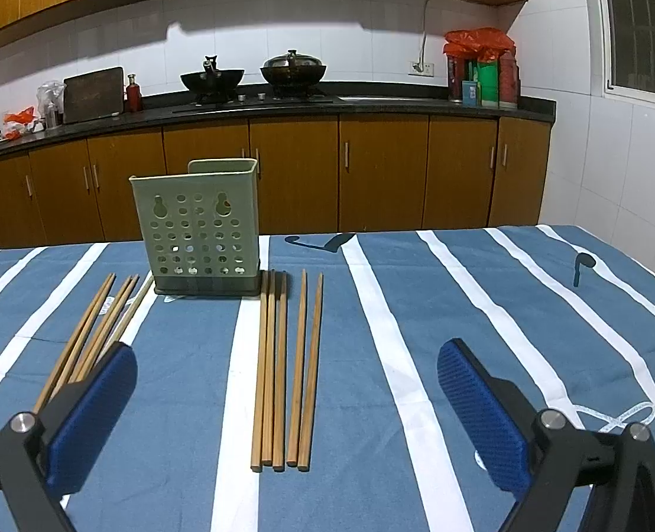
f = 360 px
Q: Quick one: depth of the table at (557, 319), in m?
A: About 0.360 m.
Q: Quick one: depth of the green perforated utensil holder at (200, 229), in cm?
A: About 36.5 cm.
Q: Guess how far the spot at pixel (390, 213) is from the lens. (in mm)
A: About 1692 mm.
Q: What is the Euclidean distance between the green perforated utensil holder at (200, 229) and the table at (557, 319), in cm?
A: About 41.6 cm.
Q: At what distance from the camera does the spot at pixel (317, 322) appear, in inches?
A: About 14.2 in.
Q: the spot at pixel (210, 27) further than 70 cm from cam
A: Yes.
